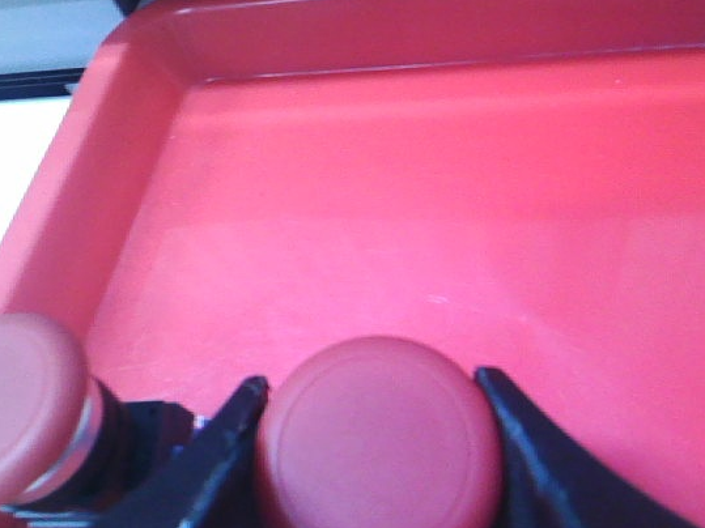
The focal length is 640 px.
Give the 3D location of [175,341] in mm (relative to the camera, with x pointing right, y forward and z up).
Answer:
(-57, 210, -25)

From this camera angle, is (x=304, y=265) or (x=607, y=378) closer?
(x=607, y=378)

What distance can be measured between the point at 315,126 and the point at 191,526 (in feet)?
0.634

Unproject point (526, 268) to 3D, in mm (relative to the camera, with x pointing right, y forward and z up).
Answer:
(54, 198, -1)

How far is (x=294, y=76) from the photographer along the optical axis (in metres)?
0.259

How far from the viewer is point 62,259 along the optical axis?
0.705ft

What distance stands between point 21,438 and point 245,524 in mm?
49

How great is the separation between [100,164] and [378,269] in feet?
0.356

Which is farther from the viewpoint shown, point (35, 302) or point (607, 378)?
point (35, 302)

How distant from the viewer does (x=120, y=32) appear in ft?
0.825

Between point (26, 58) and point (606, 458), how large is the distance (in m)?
0.278

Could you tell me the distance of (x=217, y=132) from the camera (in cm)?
25.6

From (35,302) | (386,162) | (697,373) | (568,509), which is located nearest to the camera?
(568,509)

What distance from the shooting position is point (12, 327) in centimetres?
12.7

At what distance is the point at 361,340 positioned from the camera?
0.337 feet

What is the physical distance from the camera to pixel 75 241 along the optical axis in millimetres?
220

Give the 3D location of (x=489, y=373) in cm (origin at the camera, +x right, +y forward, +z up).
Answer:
(2.4, 11.2, -1.9)

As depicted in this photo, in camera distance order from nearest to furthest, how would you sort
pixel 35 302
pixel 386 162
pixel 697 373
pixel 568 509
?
pixel 568 509
pixel 697 373
pixel 35 302
pixel 386 162

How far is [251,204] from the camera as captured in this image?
0.766 feet

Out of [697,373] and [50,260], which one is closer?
[697,373]

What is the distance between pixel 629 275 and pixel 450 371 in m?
0.115

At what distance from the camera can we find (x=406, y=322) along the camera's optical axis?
0.197 m

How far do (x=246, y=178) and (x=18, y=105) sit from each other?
0.130 m
